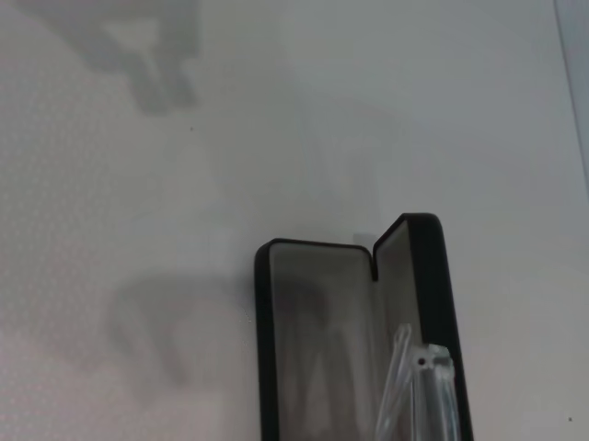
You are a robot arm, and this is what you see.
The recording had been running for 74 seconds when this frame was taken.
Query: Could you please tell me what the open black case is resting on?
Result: A pale, flat surface
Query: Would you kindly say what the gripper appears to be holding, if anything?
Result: Nothing that can be clearly seen
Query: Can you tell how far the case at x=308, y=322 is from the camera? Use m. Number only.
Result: 0.278
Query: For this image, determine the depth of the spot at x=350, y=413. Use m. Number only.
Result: 0.277
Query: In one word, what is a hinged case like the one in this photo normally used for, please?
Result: Storage
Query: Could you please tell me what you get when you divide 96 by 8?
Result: Dividing 96 by 8 gives 12.
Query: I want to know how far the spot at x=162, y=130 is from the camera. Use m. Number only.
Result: 0.282
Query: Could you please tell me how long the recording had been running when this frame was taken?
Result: The recording had been running for 74 seconds.
